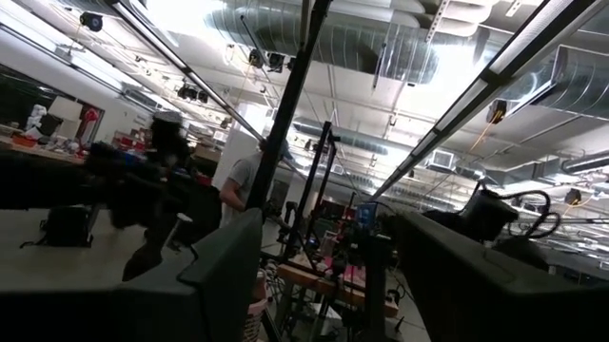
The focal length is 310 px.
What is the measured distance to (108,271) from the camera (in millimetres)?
3171

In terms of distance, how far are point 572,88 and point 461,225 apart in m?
2.64

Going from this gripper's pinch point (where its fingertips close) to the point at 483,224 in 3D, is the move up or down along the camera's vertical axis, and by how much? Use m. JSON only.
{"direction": "down", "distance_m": 0.070}

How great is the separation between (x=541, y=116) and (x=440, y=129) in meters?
1.58

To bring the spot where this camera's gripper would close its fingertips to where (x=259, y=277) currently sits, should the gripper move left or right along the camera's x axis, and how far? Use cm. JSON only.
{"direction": "left", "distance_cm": 10.6}

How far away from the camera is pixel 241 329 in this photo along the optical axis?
0.08m

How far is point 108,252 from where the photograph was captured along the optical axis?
145.60 inches

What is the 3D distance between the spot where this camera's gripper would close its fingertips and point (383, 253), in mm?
727

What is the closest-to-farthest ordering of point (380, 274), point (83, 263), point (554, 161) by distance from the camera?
point (380, 274) < point (83, 263) < point (554, 161)

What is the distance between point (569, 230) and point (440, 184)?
7.201 ft

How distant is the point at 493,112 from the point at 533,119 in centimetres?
73.4

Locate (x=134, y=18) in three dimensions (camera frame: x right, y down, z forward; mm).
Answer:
(-1730, -1546, 3156)

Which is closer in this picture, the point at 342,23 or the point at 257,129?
the point at 342,23

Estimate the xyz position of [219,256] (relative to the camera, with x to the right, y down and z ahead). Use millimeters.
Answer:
(-19, 20, 69)

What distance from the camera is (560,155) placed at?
14.077ft

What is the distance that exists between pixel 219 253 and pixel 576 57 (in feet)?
10.26

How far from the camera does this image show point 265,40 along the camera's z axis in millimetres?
2943

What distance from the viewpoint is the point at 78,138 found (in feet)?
11.70

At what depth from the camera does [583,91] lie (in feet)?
7.58

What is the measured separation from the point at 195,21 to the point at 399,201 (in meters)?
4.35

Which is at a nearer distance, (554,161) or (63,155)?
(63,155)

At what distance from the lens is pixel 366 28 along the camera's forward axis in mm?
2419

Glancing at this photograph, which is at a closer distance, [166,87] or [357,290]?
[357,290]

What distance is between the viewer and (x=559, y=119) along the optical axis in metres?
3.51

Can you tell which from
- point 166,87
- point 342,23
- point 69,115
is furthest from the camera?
point 166,87

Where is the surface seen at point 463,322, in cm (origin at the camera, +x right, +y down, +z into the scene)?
(3.6, 3.5, 6.9)

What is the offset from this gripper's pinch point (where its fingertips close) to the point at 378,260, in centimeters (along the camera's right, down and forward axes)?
(17.8, 21.2, 66.3)
